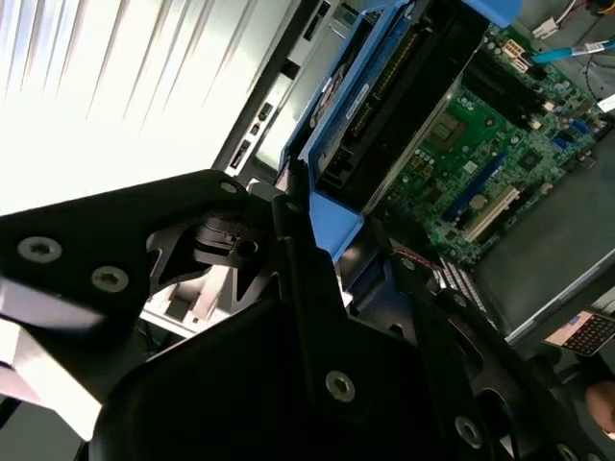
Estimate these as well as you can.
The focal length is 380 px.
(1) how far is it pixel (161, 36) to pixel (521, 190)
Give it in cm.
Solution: 46
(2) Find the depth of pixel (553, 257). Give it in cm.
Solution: 40
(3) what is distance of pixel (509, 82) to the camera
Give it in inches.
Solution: 16
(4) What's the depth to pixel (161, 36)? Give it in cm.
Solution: 41
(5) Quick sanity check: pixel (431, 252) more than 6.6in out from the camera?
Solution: Yep
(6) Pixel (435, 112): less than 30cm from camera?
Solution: Yep
